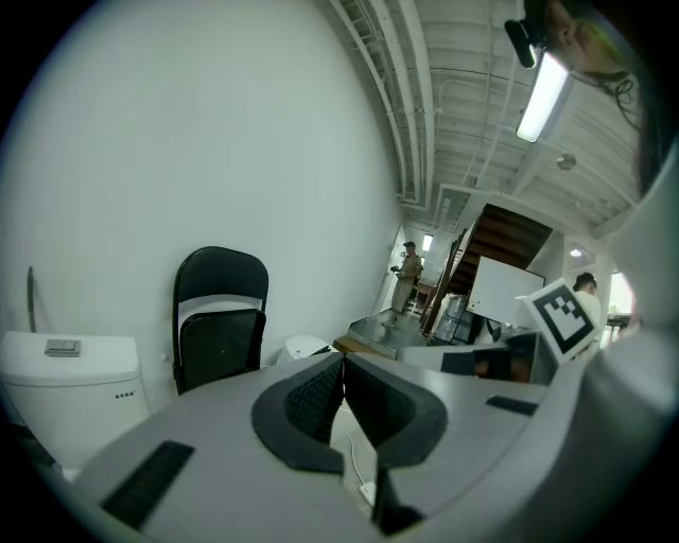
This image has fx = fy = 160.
1. What's the distance from my viewpoint to pixel x=419, y=310 (meters)?
about 5.08 m
2. Where along the depth axis is pixel x=469, y=172, counting from the camera (meters)?
about 1.57 m
3. how about pixel x=333, y=298, is it farther than 3 m from the camera
nope
4. distance from camera to pixel x=420, y=345 (meters)?
about 2.57 m
5. Tell me how far into the scene pixel x=368, y=207 sits, measured from the camera. Use meters.
about 1.62 m
